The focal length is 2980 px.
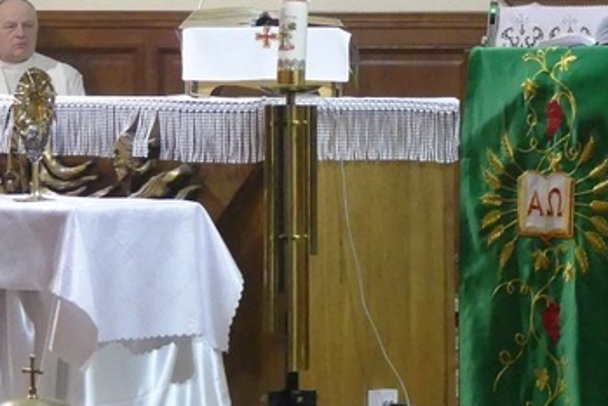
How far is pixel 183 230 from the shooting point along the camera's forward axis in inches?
309

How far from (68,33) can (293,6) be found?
19.8 ft

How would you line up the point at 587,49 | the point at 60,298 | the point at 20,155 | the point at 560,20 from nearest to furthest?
the point at 587,49
the point at 60,298
the point at 20,155
the point at 560,20

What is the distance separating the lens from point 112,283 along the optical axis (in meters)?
7.59

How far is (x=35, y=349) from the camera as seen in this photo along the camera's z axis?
25.4ft

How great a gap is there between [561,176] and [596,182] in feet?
0.37

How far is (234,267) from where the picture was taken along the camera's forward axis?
8.03m

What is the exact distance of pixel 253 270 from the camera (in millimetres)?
8426

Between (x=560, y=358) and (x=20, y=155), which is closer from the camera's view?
(x=560, y=358)

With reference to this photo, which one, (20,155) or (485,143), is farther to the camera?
(20,155)

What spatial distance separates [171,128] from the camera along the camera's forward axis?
27.8 ft

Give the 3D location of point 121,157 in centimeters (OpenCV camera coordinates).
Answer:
(-53, -13, 862)

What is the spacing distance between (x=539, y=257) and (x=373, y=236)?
236 centimetres

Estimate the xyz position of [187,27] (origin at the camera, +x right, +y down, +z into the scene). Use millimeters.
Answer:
(-347, -523, 8851)

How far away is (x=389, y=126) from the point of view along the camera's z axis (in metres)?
8.73

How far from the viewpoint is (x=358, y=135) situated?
28.3 feet

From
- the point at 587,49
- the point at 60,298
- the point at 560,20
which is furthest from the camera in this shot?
the point at 560,20

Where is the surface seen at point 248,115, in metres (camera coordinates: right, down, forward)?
(-0.16, -0.24, 8.29)

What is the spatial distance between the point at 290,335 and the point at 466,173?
4.73 ft

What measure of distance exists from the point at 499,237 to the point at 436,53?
6.96 m

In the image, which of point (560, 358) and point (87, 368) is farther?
point (87, 368)

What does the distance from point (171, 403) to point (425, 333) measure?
3.92 feet

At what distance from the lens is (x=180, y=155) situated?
8454mm
